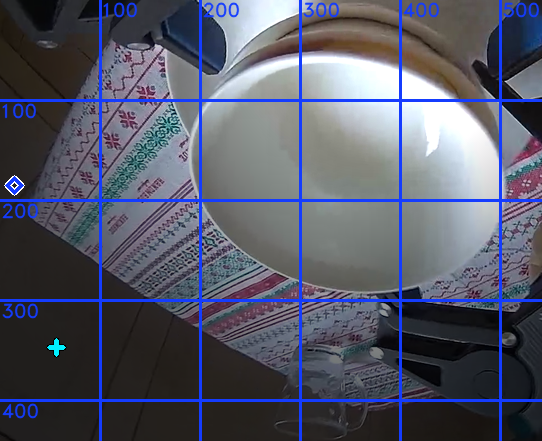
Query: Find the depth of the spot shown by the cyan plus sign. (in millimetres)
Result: 763
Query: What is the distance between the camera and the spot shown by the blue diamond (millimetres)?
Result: 830
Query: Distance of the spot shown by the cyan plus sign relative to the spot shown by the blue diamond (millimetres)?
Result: 361
